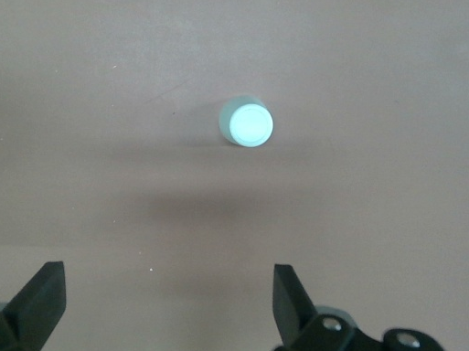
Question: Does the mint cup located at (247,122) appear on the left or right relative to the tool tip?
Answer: right

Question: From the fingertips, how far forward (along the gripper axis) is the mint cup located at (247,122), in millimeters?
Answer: around 293 mm

